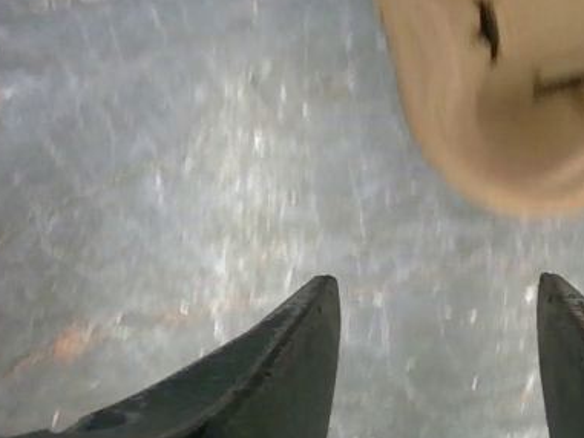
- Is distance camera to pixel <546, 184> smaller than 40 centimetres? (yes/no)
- Yes
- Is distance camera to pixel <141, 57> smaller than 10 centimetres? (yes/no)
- No
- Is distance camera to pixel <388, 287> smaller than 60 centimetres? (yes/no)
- Yes
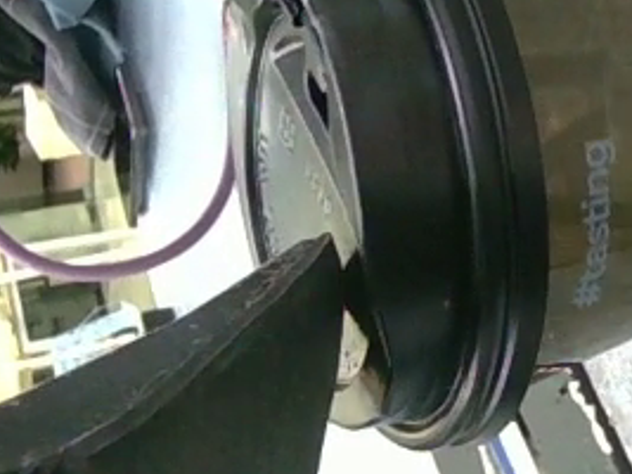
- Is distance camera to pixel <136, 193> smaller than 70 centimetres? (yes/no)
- No
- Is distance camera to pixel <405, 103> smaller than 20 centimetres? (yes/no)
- Yes
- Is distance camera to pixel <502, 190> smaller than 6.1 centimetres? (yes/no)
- No
